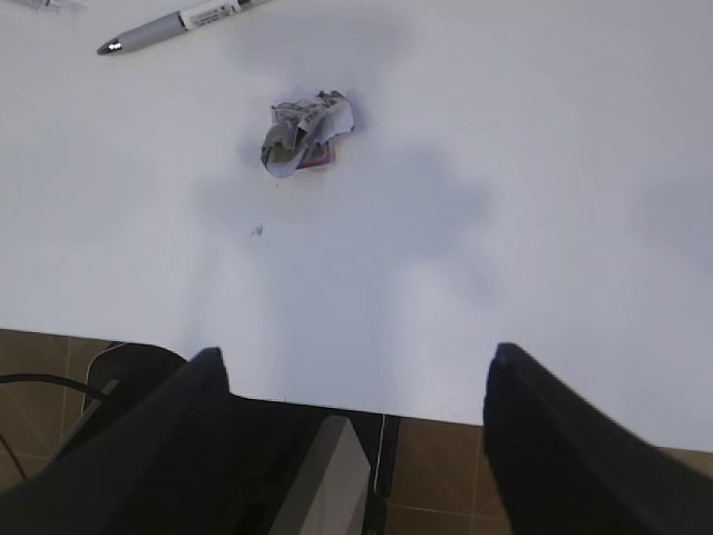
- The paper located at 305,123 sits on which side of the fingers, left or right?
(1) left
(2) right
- (1) left
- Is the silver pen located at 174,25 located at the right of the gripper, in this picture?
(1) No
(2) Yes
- (1) No
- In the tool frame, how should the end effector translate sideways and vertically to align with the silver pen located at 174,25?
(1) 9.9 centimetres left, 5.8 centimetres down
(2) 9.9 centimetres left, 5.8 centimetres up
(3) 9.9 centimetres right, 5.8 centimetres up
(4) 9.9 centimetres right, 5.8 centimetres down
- (2) 9.9 centimetres left, 5.8 centimetres up
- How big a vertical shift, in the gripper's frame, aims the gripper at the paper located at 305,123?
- 1.3 centimetres up
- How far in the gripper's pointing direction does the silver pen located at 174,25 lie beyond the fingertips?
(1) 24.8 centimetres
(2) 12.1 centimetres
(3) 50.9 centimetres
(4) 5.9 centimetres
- (1) 24.8 centimetres
